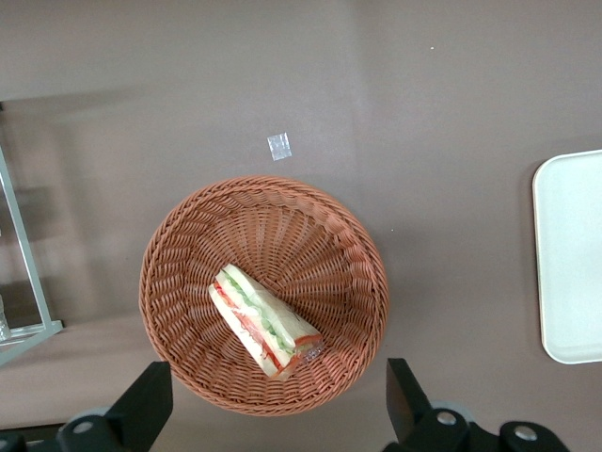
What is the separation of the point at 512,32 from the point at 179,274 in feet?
1.653

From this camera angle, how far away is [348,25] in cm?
43.9

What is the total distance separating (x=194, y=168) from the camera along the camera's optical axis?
47.4 centimetres

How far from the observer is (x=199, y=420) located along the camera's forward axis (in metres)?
0.524

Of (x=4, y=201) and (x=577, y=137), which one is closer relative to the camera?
(x=577, y=137)

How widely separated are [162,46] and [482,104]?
402mm

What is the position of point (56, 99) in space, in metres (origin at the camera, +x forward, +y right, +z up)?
(0.473, -0.322, 0.172)

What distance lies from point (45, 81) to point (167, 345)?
1.230ft

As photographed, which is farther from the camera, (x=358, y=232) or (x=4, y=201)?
(x=4, y=201)

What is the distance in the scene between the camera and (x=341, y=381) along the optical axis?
1.436 feet

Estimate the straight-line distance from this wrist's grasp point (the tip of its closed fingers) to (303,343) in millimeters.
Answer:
235

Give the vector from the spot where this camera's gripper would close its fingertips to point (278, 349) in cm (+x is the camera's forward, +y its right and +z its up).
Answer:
(20.4, -1.3, -6.7)

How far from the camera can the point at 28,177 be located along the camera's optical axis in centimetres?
49.0

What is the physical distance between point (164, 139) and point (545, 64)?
0.476 m

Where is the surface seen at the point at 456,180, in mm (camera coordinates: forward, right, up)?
(455, 191, 64)

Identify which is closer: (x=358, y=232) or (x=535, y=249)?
(x=358, y=232)

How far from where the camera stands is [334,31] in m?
0.441

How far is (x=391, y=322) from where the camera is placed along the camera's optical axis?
485 mm

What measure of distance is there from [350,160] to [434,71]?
0.146 metres

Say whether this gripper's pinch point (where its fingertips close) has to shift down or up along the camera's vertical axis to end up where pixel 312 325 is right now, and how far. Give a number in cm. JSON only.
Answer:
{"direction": "down", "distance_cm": 7.0}

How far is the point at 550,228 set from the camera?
0.451m

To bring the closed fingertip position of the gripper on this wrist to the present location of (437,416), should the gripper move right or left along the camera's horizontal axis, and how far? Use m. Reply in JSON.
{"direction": "right", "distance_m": 0.050}

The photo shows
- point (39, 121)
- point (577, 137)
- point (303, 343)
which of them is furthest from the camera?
point (39, 121)

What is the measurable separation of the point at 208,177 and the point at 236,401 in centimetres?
28.8

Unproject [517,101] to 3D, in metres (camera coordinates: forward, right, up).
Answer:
(0.438, 0.259, 0.157)

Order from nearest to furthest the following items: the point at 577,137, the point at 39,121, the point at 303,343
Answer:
the point at 303,343, the point at 577,137, the point at 39,121

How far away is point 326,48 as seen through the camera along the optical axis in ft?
1.456
